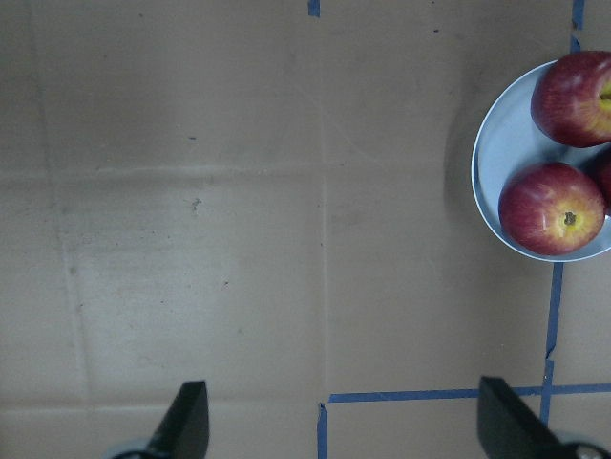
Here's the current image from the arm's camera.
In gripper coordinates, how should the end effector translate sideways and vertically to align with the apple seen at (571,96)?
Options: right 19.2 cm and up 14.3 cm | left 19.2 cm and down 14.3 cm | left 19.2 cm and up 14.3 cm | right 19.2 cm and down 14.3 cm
right 19.2 cm and up 14.3 cm
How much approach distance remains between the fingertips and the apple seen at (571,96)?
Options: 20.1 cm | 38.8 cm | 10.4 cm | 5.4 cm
20.1 cm
